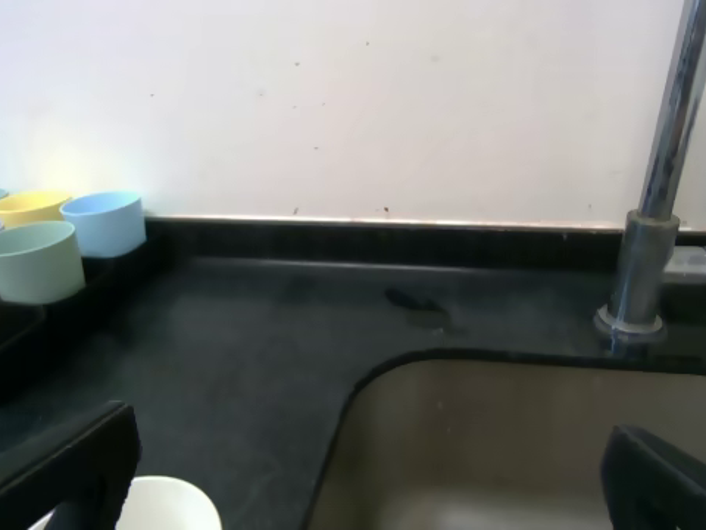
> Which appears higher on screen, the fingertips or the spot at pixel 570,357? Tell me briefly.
The spot at pixel 570,357 is higher in the frame.
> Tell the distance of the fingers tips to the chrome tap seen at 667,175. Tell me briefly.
The chrome tap seen at 667,175 is 34.9 centimetres away.
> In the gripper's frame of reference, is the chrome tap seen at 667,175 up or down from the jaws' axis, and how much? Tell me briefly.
Shift 2.9 centimetres down.
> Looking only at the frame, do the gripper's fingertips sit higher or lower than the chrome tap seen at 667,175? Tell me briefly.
The gripper's fingertips are lower in the frame.
